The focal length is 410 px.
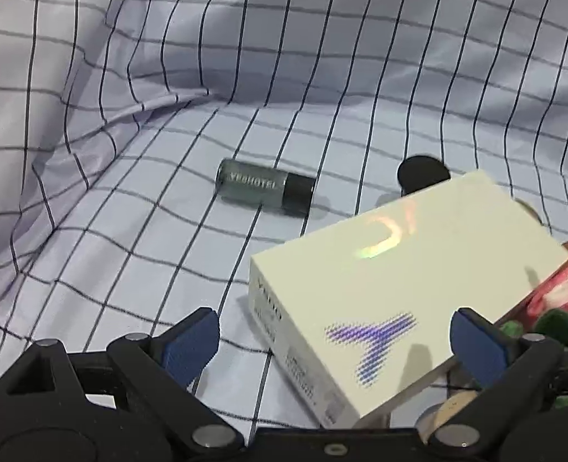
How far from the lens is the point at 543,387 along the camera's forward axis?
7.0 cm

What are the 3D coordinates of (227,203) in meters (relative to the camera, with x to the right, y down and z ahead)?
(-0.041, -0.019, 0.297)

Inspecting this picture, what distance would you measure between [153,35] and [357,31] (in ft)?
0.604

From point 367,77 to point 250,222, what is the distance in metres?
0.194

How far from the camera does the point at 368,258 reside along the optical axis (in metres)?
0.206

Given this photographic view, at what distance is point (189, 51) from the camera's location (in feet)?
1.094

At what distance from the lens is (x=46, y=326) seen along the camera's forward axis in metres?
0.213

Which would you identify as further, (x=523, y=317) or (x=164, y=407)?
(x=523, y=317)

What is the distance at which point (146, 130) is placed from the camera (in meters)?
0.330

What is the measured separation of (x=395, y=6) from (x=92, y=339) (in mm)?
348

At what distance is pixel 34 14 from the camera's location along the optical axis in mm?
232

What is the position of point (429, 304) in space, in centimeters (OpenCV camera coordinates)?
(7.0, 3.6, 19.0)

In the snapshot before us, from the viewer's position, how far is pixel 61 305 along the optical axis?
22.3 centimetres

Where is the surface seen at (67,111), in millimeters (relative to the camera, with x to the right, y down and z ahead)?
(-172, -91, 284)

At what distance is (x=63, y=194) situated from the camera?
0.269 meters

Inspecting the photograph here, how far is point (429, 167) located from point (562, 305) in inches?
5.13

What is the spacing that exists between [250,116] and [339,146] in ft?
0.283

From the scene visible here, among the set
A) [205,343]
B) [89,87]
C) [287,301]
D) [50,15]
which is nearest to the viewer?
[205,343]

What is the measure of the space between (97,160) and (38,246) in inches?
3.24

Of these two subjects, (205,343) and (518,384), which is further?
(205,343)

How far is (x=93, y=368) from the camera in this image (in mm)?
89

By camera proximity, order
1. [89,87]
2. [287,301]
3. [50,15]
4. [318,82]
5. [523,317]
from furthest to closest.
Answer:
1. [318,82]
2. [89,87]
3. [50,15]
4. [523,317]
5. [287,301]

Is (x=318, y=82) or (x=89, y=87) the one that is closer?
(x=89, y=87)
